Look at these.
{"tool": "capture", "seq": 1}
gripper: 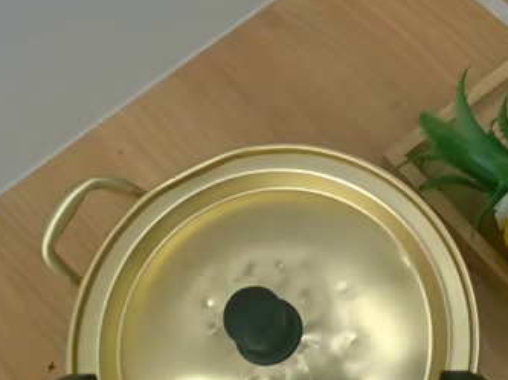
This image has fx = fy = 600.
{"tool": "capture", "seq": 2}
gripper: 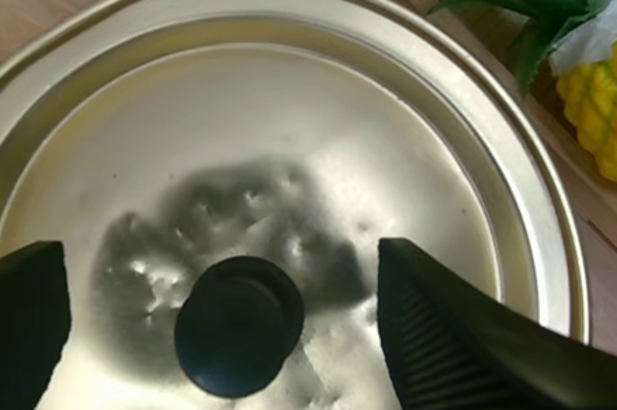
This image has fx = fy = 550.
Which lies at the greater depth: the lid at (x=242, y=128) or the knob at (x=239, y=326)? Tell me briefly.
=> The farther one is the lid.
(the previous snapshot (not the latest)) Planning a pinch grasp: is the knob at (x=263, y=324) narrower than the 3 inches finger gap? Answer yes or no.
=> Yes.
